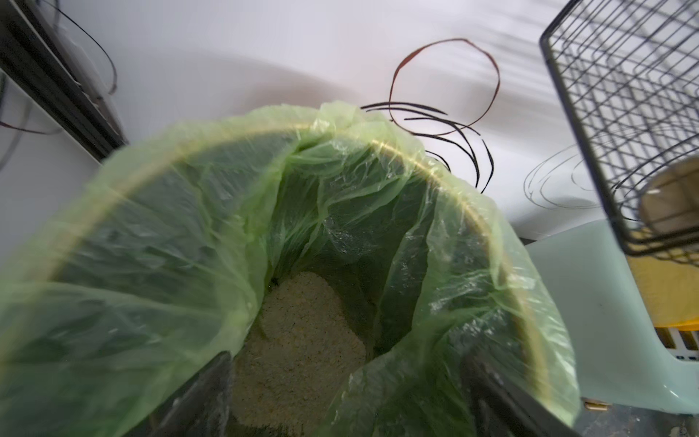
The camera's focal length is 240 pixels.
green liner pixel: column 151, row 226
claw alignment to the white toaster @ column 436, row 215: Not in view.
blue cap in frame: No.
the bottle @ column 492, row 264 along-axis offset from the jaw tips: No bottle in view.
